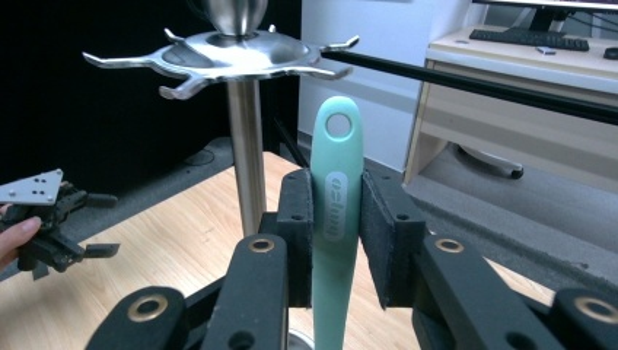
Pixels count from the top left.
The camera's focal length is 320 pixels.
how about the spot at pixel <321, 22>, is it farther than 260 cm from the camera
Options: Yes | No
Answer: No
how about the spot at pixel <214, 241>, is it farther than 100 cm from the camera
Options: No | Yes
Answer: No
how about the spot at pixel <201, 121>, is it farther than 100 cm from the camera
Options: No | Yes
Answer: Yes
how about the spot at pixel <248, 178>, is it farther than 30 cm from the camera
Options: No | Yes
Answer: No
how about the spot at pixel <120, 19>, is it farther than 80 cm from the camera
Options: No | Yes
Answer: Yes
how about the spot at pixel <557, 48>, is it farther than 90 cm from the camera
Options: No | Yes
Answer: Yes
